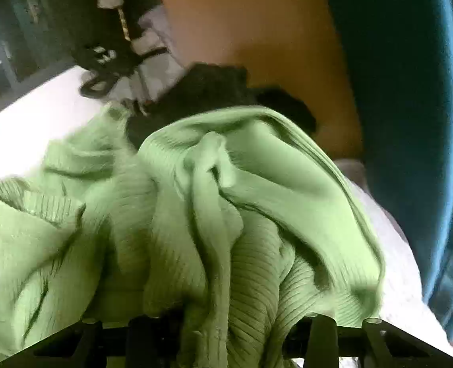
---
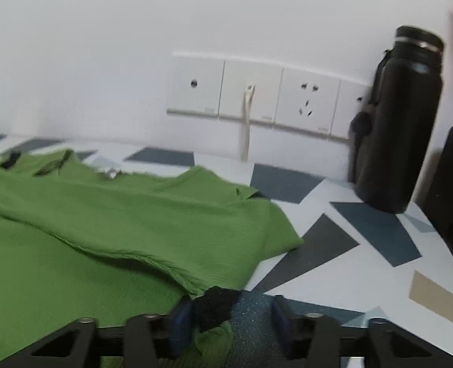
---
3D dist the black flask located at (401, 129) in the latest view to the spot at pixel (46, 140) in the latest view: 0.59 metres
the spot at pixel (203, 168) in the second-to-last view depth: 0.11 metres
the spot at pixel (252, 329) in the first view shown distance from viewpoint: 0.09 metres
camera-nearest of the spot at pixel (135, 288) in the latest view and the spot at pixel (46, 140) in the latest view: the spot at pixel (135, 288) in the latest view
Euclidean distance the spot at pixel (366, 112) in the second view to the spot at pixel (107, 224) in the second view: 0.37 metres
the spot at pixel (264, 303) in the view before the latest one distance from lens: 0.09 metres
